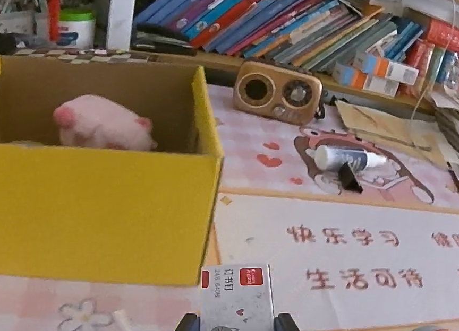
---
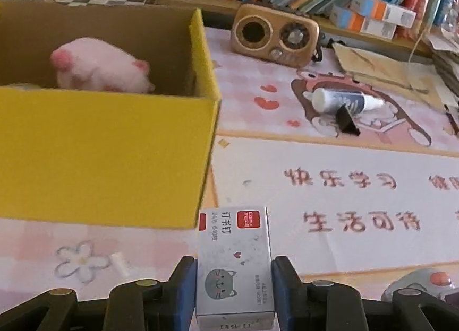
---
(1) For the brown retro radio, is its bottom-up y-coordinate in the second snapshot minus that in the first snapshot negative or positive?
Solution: positive
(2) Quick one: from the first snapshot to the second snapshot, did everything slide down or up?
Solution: up
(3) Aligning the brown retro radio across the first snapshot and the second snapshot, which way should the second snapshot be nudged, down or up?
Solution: down
